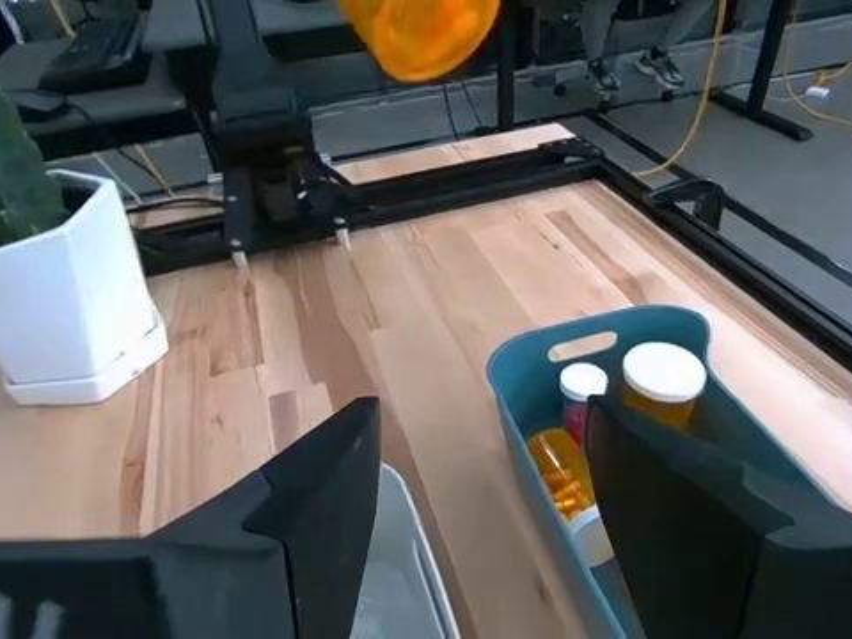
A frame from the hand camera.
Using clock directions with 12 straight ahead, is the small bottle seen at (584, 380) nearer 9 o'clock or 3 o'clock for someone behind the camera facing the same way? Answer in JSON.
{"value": "3 o'clock"}

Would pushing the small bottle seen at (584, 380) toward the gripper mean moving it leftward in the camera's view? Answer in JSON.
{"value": "yes"}

